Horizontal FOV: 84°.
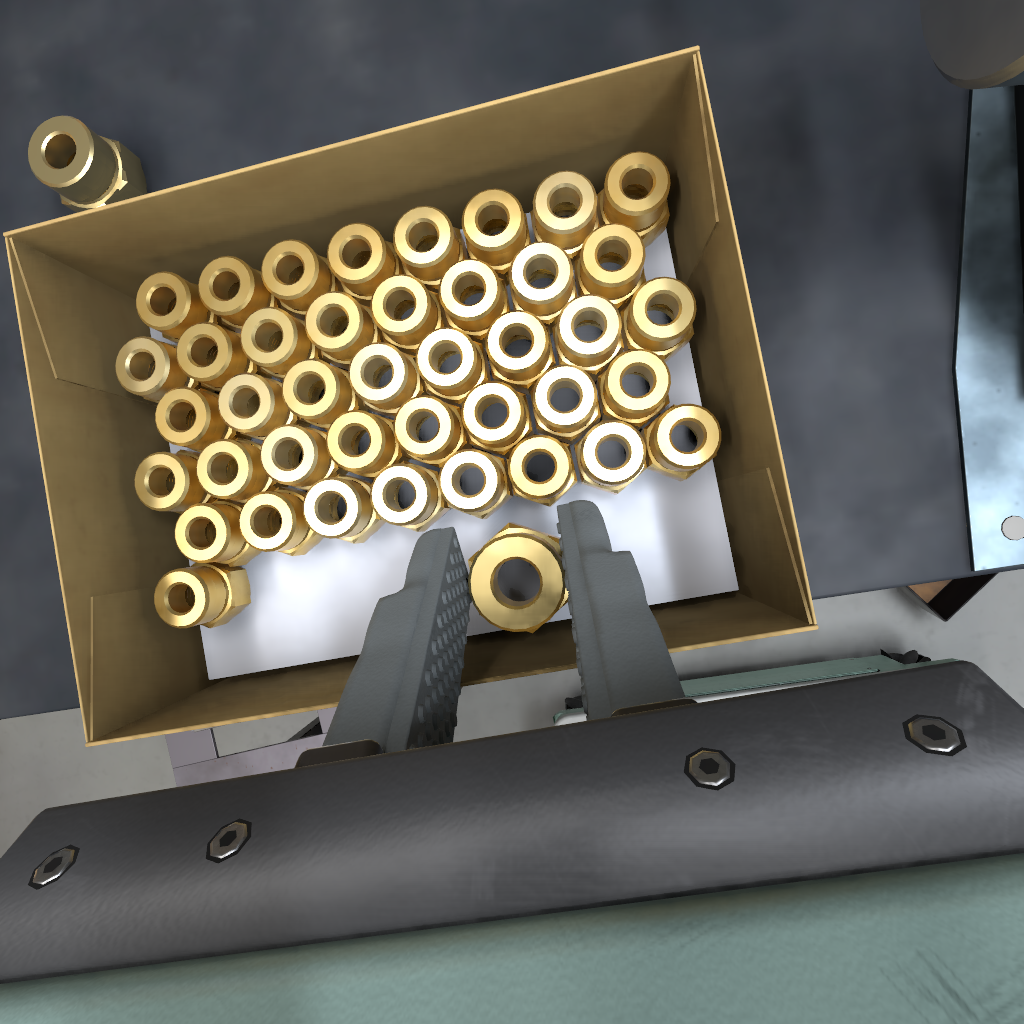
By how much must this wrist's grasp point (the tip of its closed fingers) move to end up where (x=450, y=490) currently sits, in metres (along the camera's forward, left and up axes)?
(0.005, 0.017, 0.015)

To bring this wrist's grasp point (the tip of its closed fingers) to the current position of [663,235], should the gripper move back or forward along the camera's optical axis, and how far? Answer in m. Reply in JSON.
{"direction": "forward", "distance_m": 0.021}

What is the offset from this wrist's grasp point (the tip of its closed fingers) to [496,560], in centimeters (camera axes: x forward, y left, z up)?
(-0.8, 0.4, -0.3)

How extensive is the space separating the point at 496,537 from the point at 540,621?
27 millimetres

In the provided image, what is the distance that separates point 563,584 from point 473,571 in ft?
0.076

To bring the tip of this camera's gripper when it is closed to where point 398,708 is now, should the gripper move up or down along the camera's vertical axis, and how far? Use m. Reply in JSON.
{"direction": "down", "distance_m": 0.022}

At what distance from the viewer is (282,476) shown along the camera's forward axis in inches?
6.42

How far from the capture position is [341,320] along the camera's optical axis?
0.178 metres

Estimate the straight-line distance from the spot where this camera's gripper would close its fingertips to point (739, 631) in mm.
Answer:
60

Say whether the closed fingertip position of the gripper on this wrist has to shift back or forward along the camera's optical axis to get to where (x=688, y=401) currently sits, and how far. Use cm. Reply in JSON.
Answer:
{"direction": "forward", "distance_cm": 1.9}

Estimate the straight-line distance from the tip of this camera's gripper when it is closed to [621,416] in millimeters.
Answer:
49

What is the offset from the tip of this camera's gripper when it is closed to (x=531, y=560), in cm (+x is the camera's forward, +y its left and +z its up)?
(-0.9, -0.5, -0.3)

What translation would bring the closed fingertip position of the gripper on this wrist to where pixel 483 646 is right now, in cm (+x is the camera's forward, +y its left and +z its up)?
(1.9, 0.9, -3.1)

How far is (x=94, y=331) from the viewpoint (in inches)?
6.69

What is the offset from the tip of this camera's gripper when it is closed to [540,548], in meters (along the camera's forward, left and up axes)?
(-0.009, -0.007, 0.000)

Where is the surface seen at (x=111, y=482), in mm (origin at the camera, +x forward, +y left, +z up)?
(166, 118, 9)

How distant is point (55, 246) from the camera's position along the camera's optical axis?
0.155 m

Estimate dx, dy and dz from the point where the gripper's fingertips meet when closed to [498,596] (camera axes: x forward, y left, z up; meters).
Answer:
(-0.007, 0.004, -0.012)

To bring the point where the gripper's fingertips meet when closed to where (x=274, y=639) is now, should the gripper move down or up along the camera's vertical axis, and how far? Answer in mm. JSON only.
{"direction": "down", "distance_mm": 32}

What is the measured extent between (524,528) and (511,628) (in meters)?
0.028
